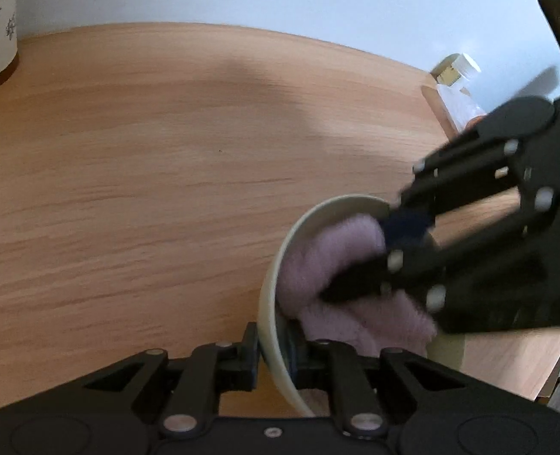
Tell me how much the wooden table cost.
I can't tell the table's price from a photo.
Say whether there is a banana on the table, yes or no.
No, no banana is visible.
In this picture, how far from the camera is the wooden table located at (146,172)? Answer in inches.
7
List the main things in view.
Black robot grippers, a pale bowl-like container, pinkish cloth, a wooden tabletop
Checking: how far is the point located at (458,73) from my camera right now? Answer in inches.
15
